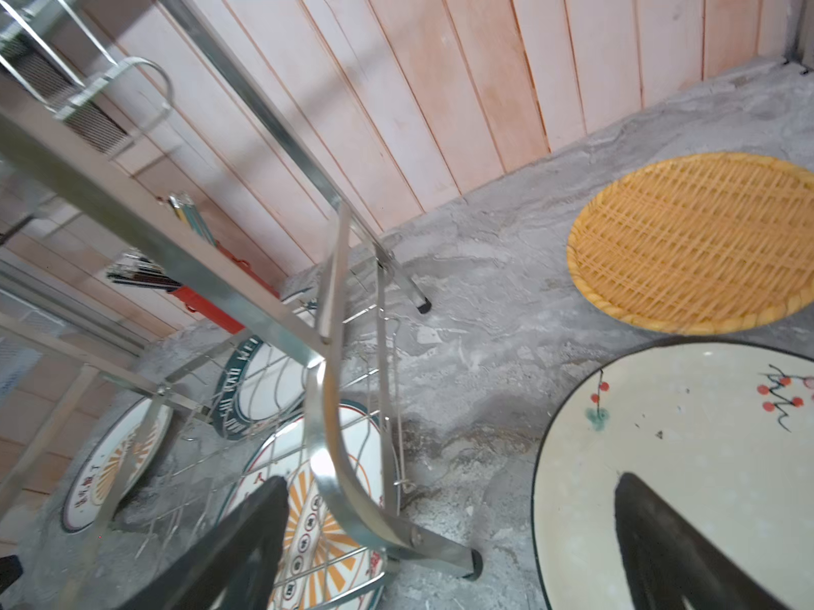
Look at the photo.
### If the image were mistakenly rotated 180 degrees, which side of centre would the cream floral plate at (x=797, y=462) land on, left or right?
left

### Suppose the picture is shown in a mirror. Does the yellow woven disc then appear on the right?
no

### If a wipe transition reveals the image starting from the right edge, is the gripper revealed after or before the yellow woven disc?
after

